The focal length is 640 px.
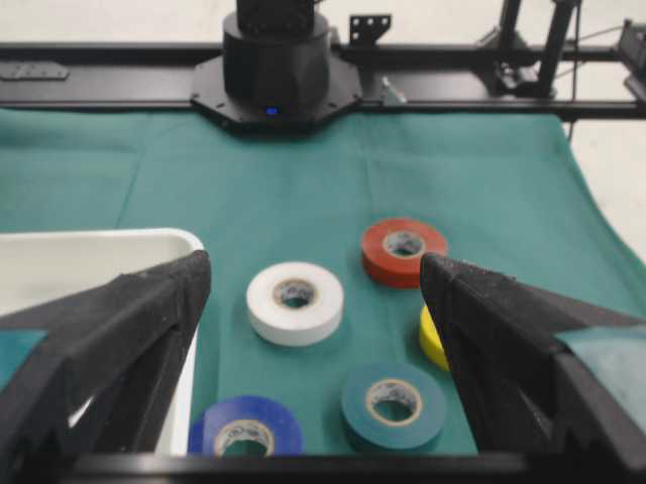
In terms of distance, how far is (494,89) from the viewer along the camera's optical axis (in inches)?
32.84

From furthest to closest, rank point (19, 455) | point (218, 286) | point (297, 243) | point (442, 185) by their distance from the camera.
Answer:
1. point (442, 185)
2. point (297, 243)
3. point (218, 286)
4. point (19, 455)

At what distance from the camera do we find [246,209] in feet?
2.04

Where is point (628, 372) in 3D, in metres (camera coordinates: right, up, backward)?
(0.045, -0.019, -0.091)

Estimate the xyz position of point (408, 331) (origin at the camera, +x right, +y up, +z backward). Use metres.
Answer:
(0.075, -0.075, -0.506)

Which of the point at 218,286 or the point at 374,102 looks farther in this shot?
the point at 374,102

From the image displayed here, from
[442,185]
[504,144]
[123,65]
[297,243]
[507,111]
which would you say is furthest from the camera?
[123,65]

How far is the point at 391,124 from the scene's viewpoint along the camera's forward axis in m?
0.76

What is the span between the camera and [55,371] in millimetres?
90

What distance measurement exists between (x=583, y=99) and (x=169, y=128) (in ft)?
1.68

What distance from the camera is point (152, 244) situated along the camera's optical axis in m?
0.52

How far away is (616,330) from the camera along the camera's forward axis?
0.333ft

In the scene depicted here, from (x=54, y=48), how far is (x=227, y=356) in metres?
0.59

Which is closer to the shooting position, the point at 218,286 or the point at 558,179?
the point at 218,286

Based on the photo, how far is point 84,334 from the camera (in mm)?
99

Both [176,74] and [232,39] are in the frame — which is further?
[176,74]

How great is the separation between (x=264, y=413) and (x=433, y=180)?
0.34 m

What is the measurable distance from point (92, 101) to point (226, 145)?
0.19 m

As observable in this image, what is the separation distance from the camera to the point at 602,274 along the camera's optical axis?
56.5 centimetres

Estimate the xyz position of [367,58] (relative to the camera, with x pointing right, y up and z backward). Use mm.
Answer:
(75, 244, -882)

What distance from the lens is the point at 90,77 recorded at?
828 millimetres

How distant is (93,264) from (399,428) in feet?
0.91

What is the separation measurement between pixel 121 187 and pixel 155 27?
1.99m
